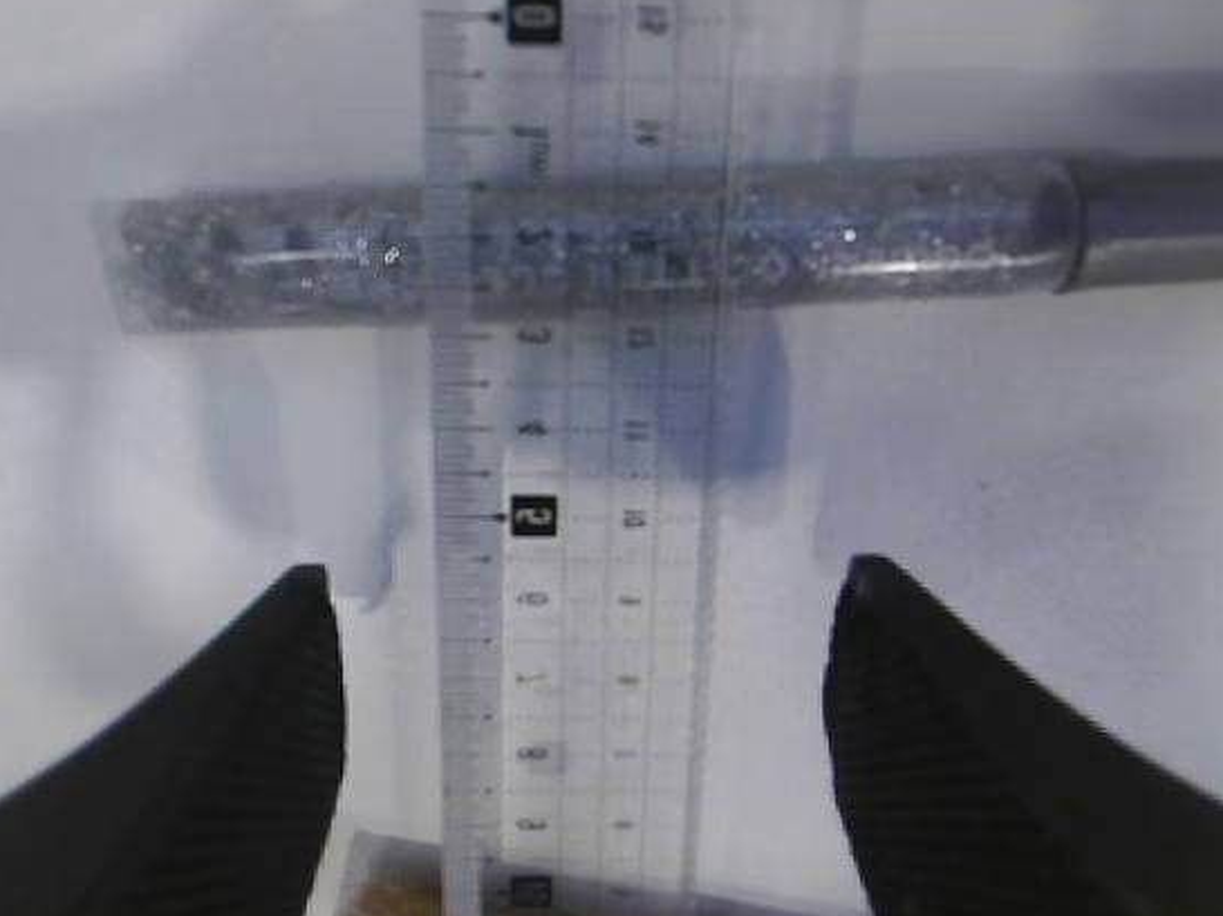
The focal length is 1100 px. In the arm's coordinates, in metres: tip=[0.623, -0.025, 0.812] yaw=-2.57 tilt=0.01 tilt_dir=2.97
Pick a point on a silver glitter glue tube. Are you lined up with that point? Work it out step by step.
Silver glitter glue tube: at (632, 242)
Where the gripper would land: (581, 591)
Gap right in the image ≈ 0.005 m
Gap up in the image ≈ 0.039 m
Image right, in the arm's axes = (cos(yaw), sin(yaw)) = (cos(-2.57), sin(-2.57)) = (-0.841, -0.541)
Image up, in the arm's axes = (-sin(yaw), cos(yaw)) = (0.541, -0.841)
Move = gap right × image right + gap up × image up = 0.005 × (-0.841, -0.541) + 0.039 × (0.541, -0.841) = (0.017, -0.036) m
Target = tip + move = (0.623, -0.025) + (0.017, -0.036) = (0.640, -0.061) m
Length of the move = √(0.017² + (-0.036)²) = 0.040 m
Lined up (within 0.02 m)? 0.040 ≥ 0.02, so no
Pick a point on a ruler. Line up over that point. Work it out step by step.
Ruler: at (585, 446)
Where the gripper would land: (581, 591)
Gap right in the image ≈ 0.001 m
Gap up in the image ≈ 0.017 m
Image right, in the arm's axes = (cos(yaw), sin(yaw)) = (cos(-2.57), sin(-2.57)) = (-0.841, -0.541)
Image up, in the arm's axes = (-sin(yaw), cos(yaw)) = (0.541, -0.841)
Move = gap right × image right + gap up × image up = 0.001 × (-0.841, -0.541) + 0.017 × (0.541, -0.841) = (0.008, -0.015) m
Target = tip + move = (0.623, -0.025) + (0.008, -0.015) = (0.631, -0.040) m
Length of the move = √(0.008² + (-0.015)²) = 0.017 m
Lined up before moving (within 0.02 m)? 0.017 < 0.02, so yes
